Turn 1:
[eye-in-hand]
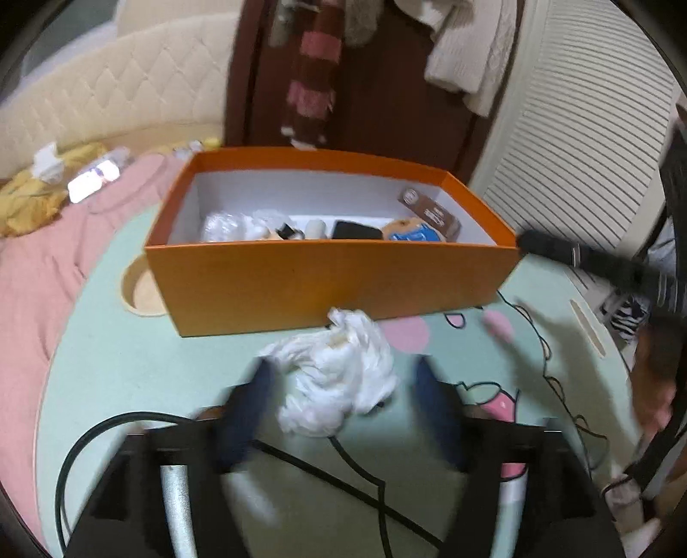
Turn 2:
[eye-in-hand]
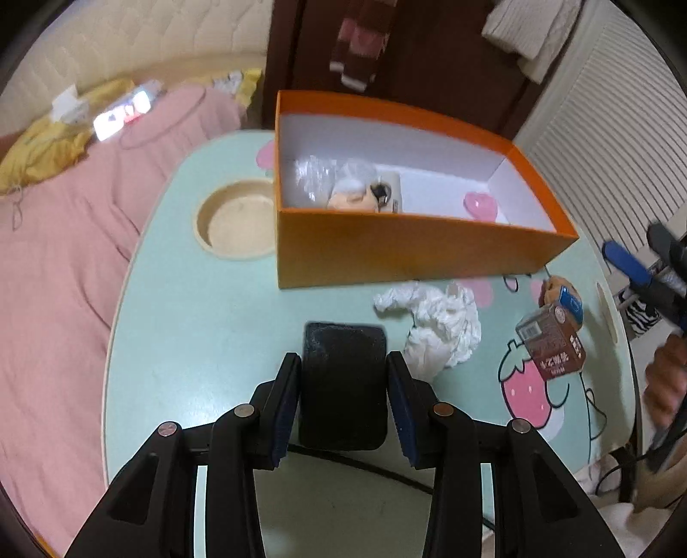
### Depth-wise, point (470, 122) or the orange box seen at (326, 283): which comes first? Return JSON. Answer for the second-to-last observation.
{"answer": "orange box seen at (326, 283)"}

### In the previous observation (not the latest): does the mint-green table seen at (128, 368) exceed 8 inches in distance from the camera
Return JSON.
{"answer": false}

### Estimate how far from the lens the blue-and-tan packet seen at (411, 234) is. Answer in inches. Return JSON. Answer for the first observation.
{"answer_in": 8.8}

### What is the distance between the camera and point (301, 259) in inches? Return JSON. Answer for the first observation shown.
{"answer_in": 4.3}

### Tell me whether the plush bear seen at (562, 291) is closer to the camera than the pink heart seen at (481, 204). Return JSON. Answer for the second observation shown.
{"answer": true}

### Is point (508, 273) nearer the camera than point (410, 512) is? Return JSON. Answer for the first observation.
{"answer": false}

